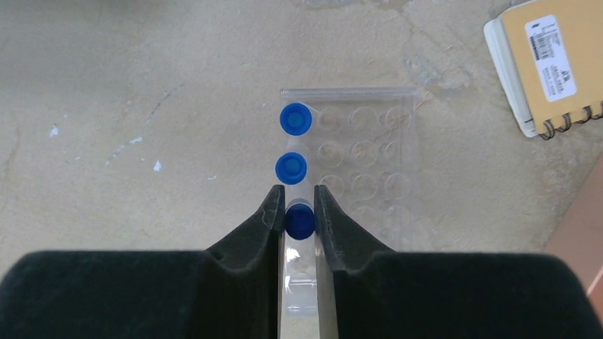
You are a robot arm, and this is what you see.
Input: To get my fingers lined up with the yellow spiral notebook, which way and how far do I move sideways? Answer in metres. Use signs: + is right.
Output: 0.158
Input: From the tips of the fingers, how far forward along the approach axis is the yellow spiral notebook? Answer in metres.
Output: 0.104
